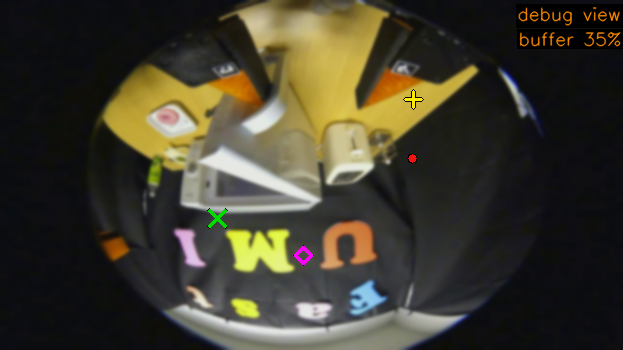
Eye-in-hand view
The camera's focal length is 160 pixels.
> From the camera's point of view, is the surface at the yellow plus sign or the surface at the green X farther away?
the surface at the green X
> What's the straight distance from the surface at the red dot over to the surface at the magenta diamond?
about 80.8cm
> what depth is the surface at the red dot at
about 71.4cm
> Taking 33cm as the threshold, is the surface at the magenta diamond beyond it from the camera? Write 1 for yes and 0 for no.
1
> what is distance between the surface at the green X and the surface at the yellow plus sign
about 101.3cm
